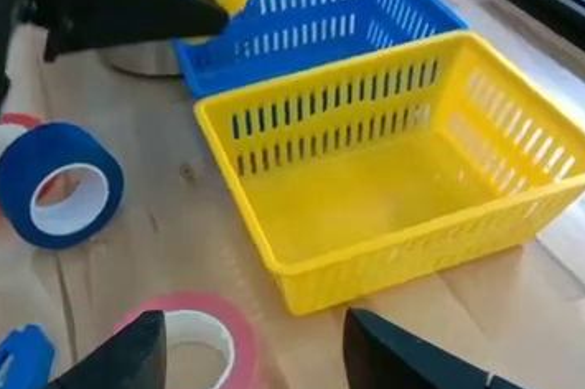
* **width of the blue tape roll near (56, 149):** 6.2 cm
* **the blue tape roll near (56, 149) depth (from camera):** 25.3 cm
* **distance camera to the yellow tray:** 30.2 cm
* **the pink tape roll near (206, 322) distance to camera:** 22.8 cm
